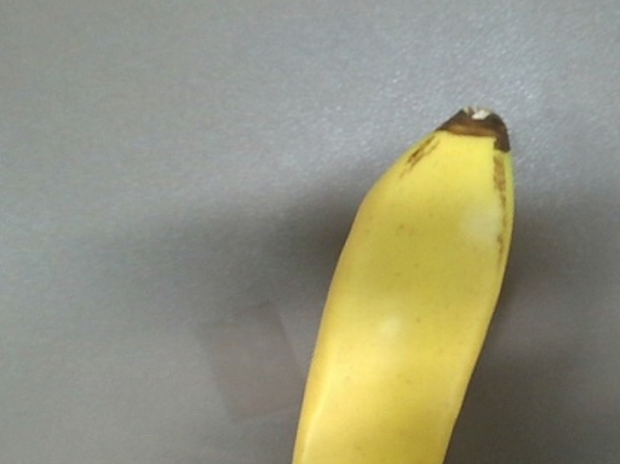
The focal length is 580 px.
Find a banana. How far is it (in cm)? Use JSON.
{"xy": [420, 266], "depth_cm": 11.6}
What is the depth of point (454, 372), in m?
0.120
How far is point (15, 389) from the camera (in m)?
0.159
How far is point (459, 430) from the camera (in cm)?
15.6
